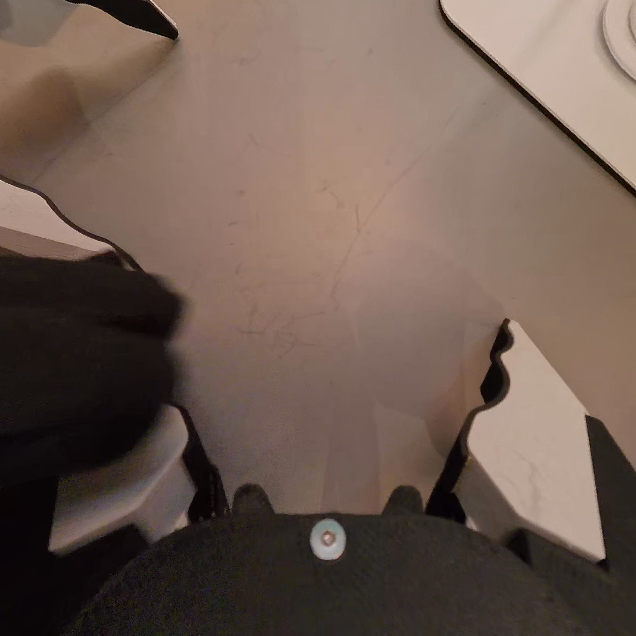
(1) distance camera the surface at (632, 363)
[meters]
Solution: roughly 0.131 meters
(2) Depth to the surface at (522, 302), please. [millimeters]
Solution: roughly 139 millimeters
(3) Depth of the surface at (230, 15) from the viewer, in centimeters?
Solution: roughly 17.9 centimeters
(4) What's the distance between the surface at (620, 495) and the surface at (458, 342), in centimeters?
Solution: roughly 8.4 centimeters
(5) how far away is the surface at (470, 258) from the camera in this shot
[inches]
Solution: roughly 5.7 inches
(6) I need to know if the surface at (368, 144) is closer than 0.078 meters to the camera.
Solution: no
